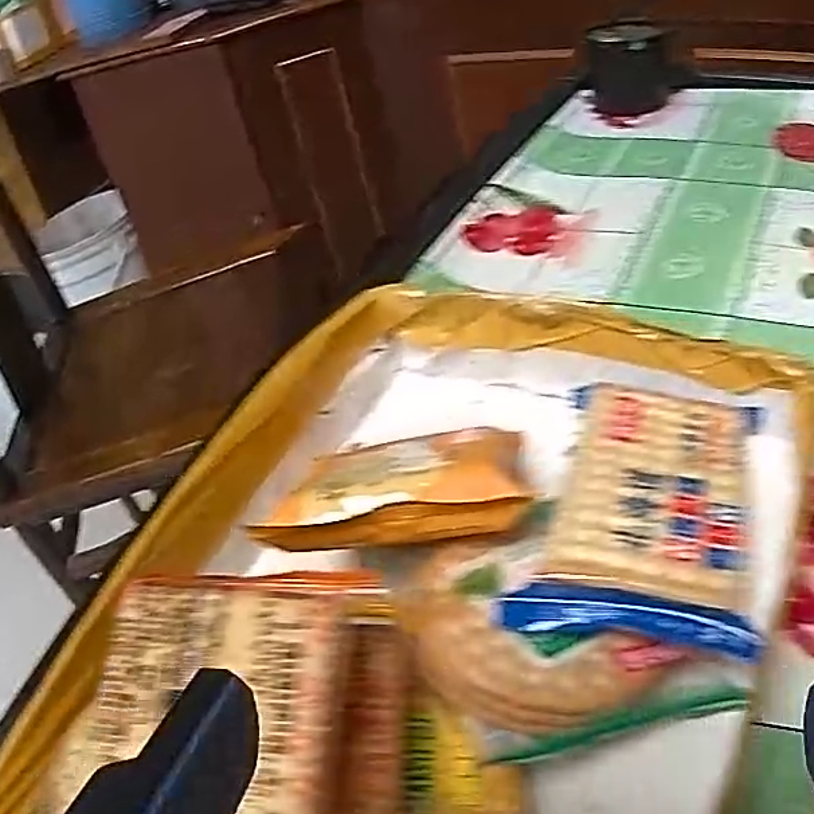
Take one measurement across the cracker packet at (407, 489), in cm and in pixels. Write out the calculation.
Actual size ≈ 7.2 cm
Opposite edges: (274, 505), (521, 477)
Size in the image = √((521 − 274)² + (505 − 477)²) = 249 px
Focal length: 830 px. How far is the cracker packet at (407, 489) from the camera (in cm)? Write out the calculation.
Depth = focal length × actual size / size in the image = 830 × 7.2 / 249 = 24.0 cm
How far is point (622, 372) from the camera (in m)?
0.31
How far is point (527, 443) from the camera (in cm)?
31.5
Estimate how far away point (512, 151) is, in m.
0.51
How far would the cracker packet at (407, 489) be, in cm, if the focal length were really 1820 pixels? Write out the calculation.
Depth = focal length × actual size / size in the image = 1820 × 7.2 / 249 = 52.6 cm
